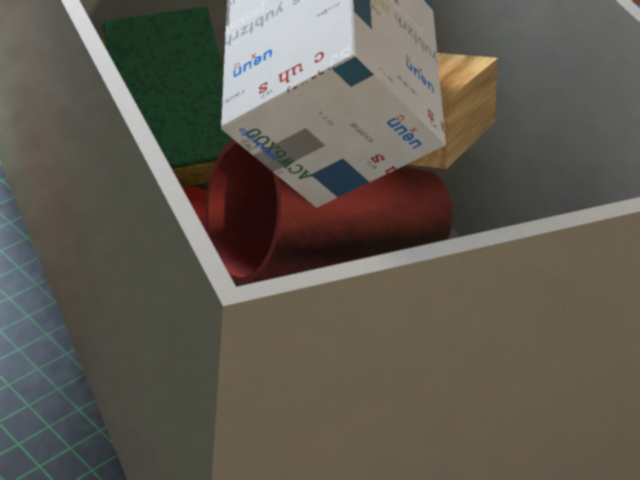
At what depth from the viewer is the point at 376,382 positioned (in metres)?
0.498

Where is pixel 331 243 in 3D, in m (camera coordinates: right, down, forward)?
(0.005, 0.002, 0.595)

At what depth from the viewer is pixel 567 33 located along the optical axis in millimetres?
662

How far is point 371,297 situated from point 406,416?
7.8 cm

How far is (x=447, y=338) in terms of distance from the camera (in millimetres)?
498

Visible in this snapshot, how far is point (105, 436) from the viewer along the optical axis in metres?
0.670

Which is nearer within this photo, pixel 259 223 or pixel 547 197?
pixel 259 223

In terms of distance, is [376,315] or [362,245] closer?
[376,315]

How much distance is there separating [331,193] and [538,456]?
0.151 metres

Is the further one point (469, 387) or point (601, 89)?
point (601, 89)

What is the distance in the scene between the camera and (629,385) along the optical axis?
576 mm

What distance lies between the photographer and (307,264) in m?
0.596

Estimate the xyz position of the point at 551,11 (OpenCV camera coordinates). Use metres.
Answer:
(0.120, -0.119, 0.672)

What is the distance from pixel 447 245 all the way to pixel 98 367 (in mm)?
257

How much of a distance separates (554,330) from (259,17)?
0.185 m

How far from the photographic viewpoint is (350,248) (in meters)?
0.604

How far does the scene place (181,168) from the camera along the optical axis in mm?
719

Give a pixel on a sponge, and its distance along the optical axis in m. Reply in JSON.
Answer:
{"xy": [174, 85], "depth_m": 0.726}
